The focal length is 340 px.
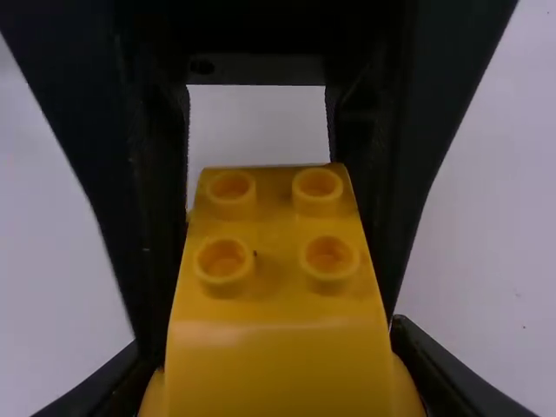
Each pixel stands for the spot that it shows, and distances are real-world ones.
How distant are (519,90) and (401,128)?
0.207m

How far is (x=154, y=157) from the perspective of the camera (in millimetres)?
65

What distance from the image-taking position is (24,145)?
0.592 feet

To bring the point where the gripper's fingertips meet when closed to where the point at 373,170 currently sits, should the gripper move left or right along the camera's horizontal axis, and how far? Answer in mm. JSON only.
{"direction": "right", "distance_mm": 17}

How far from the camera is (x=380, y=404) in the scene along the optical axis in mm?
51

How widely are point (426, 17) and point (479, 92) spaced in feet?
0.630

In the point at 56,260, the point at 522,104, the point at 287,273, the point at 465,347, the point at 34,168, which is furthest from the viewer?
the point at 522,104

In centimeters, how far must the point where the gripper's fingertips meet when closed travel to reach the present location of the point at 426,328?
4.9

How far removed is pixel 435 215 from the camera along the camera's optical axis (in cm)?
14.1

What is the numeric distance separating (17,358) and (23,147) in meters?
0.122

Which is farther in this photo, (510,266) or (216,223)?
(510,266)

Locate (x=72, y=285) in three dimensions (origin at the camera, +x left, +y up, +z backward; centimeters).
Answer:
(7.4, -2.6, -12.2)

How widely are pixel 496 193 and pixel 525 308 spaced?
0.056 meters

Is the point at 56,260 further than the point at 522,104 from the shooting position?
No

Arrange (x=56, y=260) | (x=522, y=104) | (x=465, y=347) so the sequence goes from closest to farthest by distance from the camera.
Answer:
1. (x=465, y=347)
2. (x=56, y=260)
3. (x=522, y=104)

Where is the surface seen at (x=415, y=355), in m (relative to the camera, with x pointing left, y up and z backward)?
(-0.027, -0.029, -0.068)

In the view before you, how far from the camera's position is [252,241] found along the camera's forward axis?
61 mm

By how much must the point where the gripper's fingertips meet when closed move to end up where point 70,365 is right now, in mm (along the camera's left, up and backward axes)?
(64, -12, -8)

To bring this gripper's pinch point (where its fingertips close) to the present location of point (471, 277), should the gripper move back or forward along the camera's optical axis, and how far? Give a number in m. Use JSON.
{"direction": "forward", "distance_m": 0.026}

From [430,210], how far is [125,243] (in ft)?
0.402

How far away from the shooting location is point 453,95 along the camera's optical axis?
55 millimetres

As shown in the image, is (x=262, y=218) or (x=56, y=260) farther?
(x=56, y=260)

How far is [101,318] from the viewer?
11.3 centimetres

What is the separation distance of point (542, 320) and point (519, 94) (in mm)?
156

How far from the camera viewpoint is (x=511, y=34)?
10.58 inches

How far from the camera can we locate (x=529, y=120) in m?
0.187

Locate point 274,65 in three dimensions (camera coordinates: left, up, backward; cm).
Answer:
(0.2, 4.4, -10.2)
